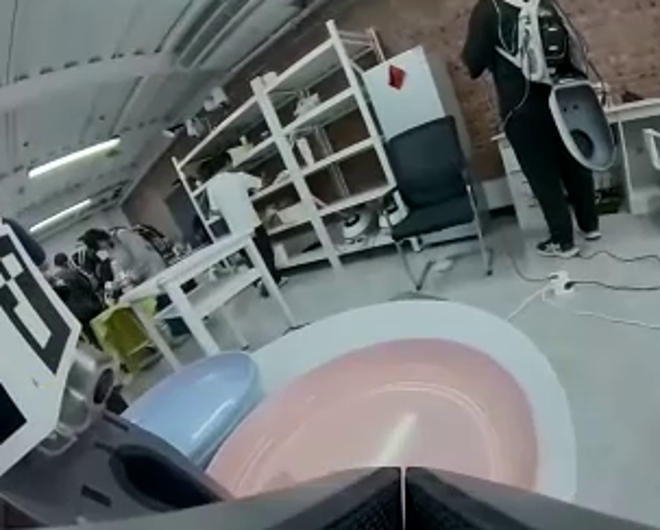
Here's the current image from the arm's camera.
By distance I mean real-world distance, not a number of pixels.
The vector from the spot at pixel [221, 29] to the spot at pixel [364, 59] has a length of 1335mm.
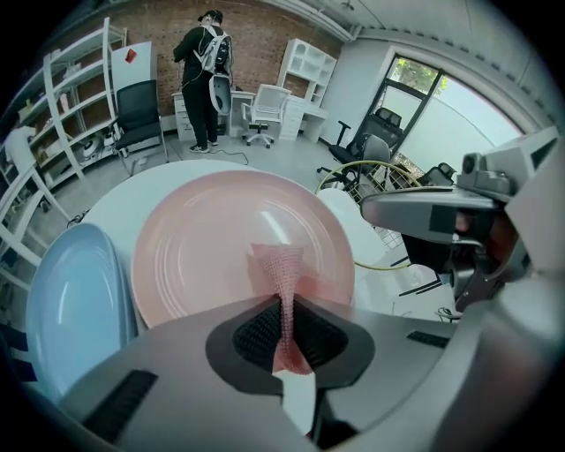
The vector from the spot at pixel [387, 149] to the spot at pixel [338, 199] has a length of 749mm.
